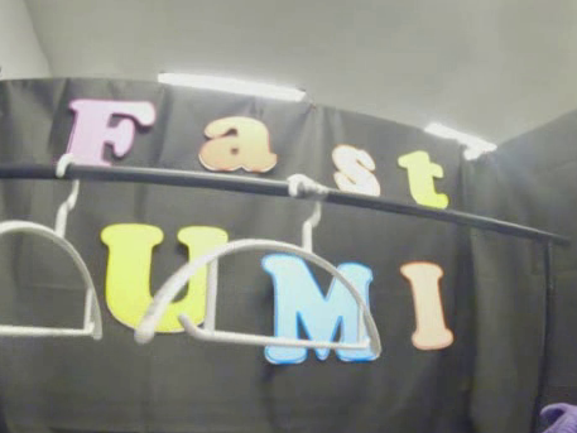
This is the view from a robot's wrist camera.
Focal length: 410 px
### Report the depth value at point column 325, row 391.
94.5 cm

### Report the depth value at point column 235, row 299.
101.9 cm

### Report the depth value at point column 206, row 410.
83.3 cm

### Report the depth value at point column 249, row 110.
134.1 cm

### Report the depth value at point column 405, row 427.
98.1 cm

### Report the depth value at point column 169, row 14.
217.3 cm

